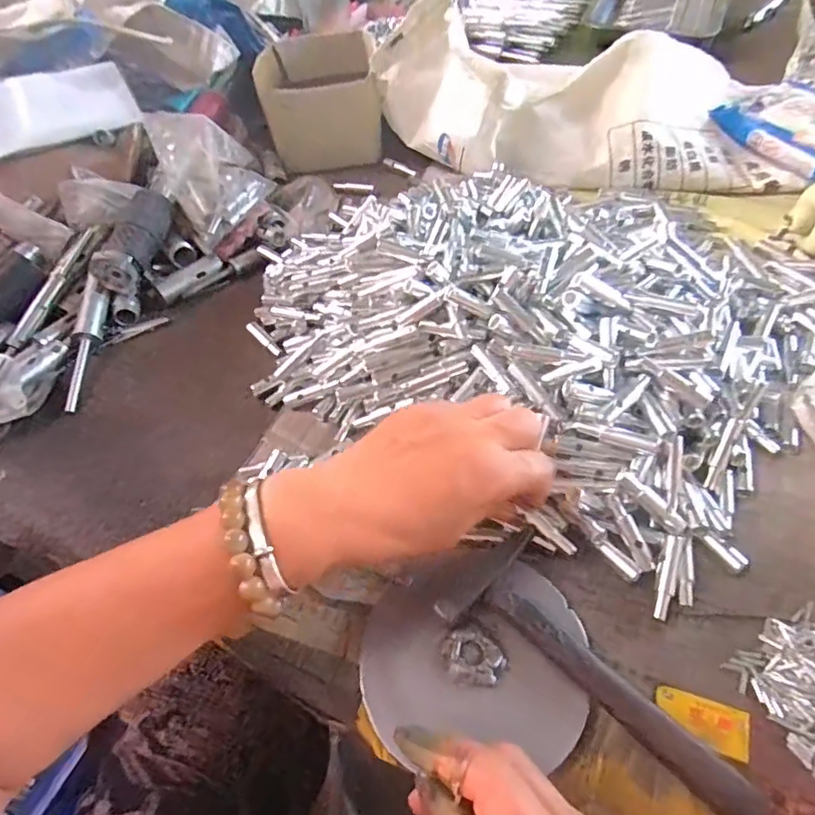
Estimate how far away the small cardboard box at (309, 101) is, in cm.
71.1
